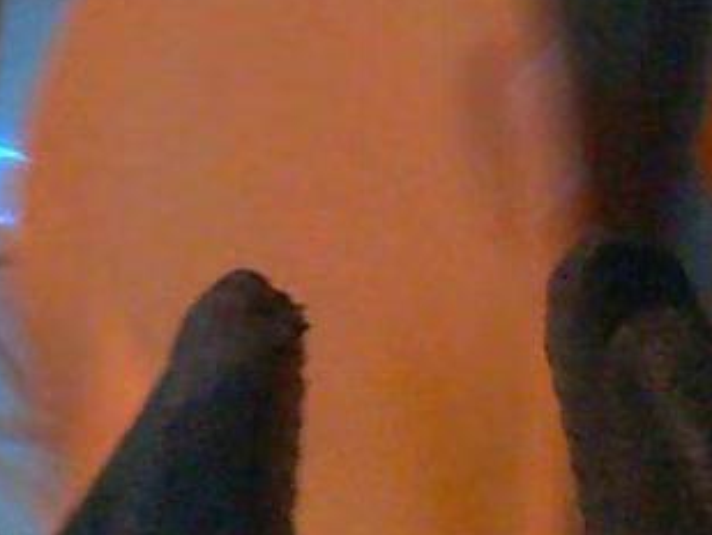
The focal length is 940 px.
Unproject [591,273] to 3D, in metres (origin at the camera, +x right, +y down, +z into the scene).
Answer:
(0.023, 0.001, 0.091)

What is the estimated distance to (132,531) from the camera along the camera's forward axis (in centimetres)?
6.4

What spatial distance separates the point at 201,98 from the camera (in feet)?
0.723

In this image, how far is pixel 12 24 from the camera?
482 millimetres

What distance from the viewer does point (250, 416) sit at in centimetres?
7.6

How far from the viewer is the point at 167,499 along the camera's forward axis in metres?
0.066

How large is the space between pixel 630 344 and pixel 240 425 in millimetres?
34

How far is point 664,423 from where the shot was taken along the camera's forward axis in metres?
0.072

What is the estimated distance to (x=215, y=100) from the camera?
0.215 m

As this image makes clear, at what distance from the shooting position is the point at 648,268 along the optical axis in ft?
0.300

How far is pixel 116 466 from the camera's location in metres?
0.070

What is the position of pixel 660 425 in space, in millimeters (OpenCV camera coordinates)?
(23, 12, 72)

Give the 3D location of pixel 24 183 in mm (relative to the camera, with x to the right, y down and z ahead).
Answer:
(-100, -25, 280)
